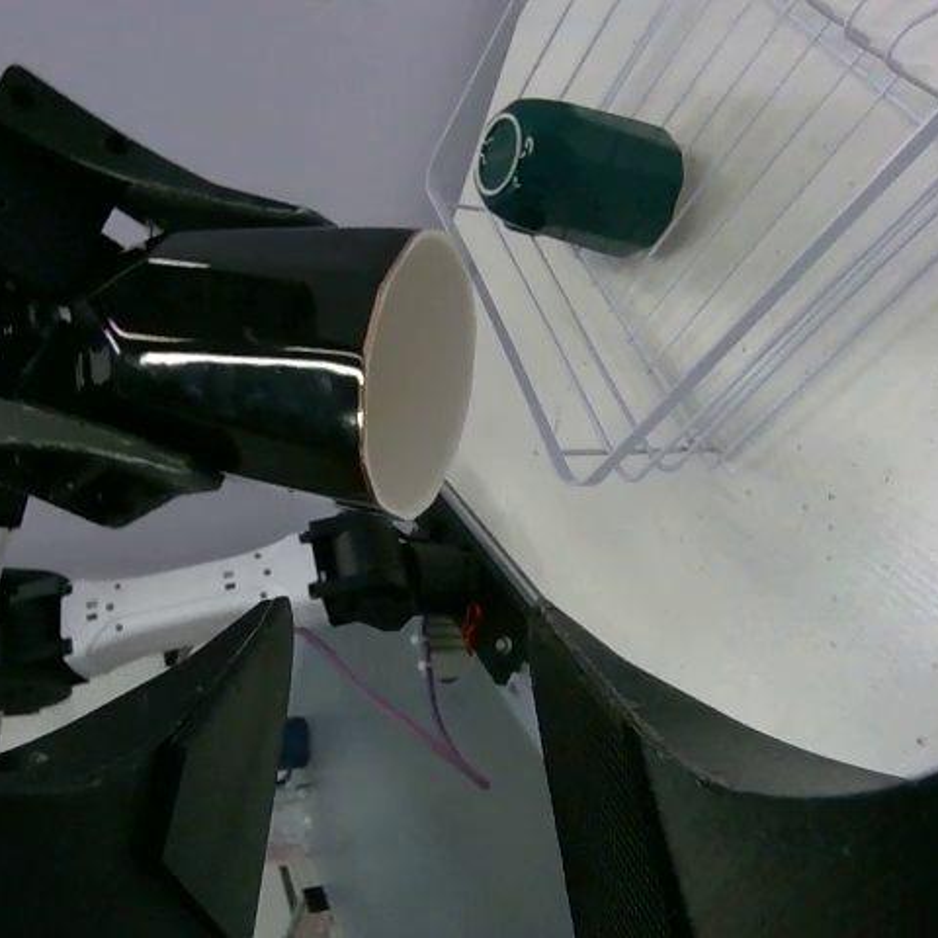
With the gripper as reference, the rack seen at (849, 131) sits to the right.
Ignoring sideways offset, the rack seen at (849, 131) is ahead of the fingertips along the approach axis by 12.6 inches.
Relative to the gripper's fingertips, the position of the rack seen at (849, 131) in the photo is higher.
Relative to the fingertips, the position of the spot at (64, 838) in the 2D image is lower.
